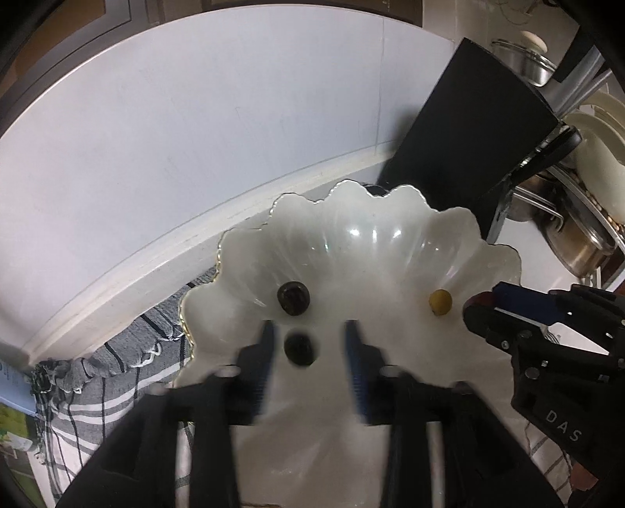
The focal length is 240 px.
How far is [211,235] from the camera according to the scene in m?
0.226

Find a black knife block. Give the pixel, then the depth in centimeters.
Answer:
[469, 149], 16.5 centimeters

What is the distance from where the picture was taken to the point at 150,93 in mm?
113

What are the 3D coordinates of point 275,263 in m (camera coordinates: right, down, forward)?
(-0.030, -0.002, 0.206)

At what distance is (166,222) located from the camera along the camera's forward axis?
20.1 cm

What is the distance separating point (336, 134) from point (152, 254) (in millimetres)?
240

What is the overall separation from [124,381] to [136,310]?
8.1 cm

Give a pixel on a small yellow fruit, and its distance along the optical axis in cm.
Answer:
(440, 301), 19.1 cm

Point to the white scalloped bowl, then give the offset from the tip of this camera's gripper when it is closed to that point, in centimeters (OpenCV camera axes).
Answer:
[391,242], offset (8.0, -5.7, 9.6)

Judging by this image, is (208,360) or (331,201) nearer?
(208,360)

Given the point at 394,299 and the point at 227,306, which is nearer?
the point at 227,306

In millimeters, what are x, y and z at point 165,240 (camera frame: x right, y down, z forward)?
(-144, -25, 209)

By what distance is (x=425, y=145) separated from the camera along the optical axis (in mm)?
208

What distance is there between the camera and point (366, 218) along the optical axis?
0.736 ft

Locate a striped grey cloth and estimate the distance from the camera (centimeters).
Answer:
(117, 371), 17.4 centimeters

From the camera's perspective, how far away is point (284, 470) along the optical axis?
4.35 inches

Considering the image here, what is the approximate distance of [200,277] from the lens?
23.7 cm

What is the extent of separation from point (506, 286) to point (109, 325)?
1.206 feet

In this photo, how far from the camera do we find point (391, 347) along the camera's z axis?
0.187m

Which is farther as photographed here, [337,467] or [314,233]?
[314,233]

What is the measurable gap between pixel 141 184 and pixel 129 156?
29 millimetres
